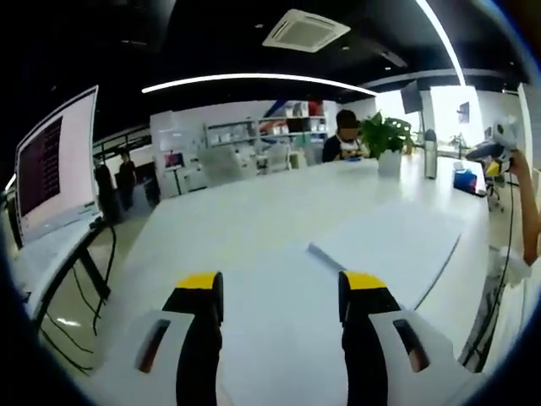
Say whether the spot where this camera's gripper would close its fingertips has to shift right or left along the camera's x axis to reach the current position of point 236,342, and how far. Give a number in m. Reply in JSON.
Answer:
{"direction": "left", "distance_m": 0.046}

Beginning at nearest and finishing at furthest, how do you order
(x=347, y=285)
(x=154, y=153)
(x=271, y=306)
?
(x=347, y=285) < (x=271, y=306) < (x=154, y=153)

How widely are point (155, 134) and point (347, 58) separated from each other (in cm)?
528.1

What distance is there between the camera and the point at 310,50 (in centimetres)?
212.8

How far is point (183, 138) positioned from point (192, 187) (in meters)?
0.908

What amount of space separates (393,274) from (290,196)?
0.495 m

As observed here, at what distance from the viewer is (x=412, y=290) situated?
0.538ft

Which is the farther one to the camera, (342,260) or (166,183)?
(166,183)

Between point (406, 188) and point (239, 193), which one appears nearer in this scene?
point (406, 188)

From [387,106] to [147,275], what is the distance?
6541 millimetres

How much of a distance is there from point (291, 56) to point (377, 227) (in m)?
3.943

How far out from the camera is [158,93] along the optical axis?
317.7cm

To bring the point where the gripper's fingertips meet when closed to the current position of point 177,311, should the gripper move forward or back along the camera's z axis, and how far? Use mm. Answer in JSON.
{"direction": "back", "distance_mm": 68}

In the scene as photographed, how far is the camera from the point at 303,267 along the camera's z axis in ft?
0.900

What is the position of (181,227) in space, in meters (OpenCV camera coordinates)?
(-0.309, 0.092, 0.503)

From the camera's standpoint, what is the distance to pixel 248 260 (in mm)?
312

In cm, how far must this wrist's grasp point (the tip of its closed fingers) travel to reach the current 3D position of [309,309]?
11.7

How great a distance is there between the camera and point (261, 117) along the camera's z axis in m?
5.107

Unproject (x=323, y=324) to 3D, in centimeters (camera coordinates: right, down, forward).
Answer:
(5.1, 14.4, 16.5)

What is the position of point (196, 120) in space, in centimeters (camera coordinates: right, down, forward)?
(-231.2, -220.4, 431.1)

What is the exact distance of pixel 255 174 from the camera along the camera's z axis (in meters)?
2.891

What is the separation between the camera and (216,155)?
1.612 metres

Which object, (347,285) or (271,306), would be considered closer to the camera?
(347,285)

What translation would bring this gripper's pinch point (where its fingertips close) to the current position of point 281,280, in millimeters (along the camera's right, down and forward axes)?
(7, 73, 128)

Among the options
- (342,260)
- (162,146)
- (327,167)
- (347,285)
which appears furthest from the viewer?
(162,146)

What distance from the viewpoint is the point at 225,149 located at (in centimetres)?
156.7

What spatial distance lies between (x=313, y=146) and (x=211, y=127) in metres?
3.076
